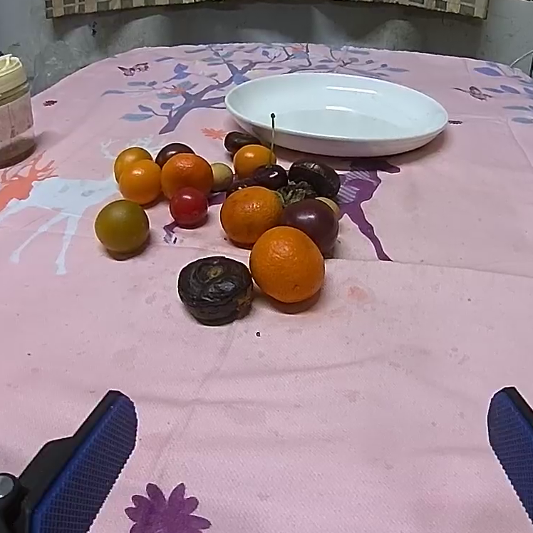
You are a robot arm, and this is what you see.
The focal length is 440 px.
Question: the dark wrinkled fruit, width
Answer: ~4.4 cm.

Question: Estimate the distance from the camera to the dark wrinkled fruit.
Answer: ~24.0 cm.

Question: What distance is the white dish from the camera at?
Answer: ~52.0 cm.

